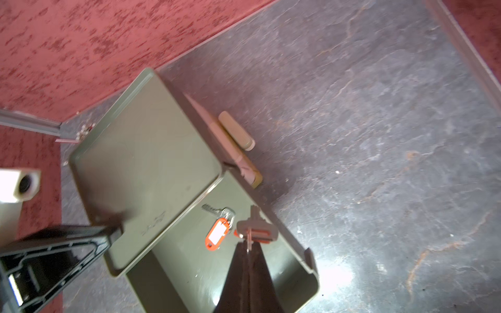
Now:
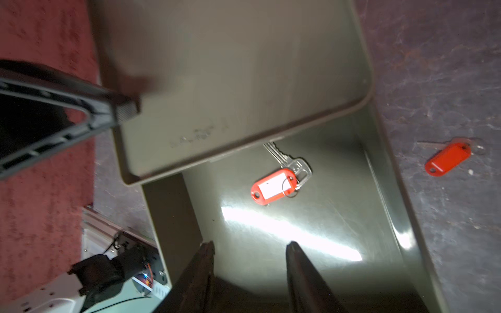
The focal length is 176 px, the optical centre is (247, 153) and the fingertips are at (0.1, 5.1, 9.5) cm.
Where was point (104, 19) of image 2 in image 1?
[86, 181]
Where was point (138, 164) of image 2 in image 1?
[120, 260]
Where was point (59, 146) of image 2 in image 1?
[76, 274]
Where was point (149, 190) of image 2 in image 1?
[132, 275]
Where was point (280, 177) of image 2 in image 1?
[219, 225]
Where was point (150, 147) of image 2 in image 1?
[128, 242]
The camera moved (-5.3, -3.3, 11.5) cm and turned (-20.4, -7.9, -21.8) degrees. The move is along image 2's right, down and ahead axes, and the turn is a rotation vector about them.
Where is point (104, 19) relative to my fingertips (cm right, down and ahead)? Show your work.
Match in image 1: (86, 181)
Lens distortion: small, but non-square pixels can throw off triangulation
Depth by eye: about 16.8 cm
Right of the camera: about -13.7 cm
Down from the camera: about -12.0 cm
From the fingertips = (right, down, depth) - fingertips = (-13.7, -12.0, 16.8) - (0.1, 5.1, 9.5) = (-13.8, -17.1, 7.3) cm
Between the fingers? no
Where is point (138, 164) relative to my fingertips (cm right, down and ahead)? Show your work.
Match in image 1: (120, 260)
Lens distortion: small, but non-square pixels can throw off triangulation
Depth by eye: about 15.7 cm
Right of the camera = (x - centre x) * depth / focal length = (138 - 247) * 15.7 / 176 = -9.7 cm
Down from the camera = (y - centre y) * depth / focal length = (164 - 153) * 15.7 / 176 = 1.0 cm
From the fingertips = (right, down, depth) - fingertips = (-9.7, 1.0, 15.7) - (0.1, 5.1, 9.5) = (-9.8, -4.1, 6.2) cm
Between the fingers? no
